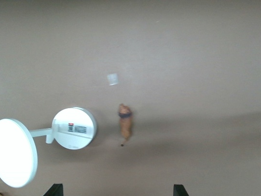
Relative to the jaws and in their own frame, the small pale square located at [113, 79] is 3.8 cm left, 13.8 cm up and 37.1 cm forward.
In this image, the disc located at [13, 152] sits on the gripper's left.
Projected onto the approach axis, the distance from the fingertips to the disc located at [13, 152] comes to 14.3 cm.
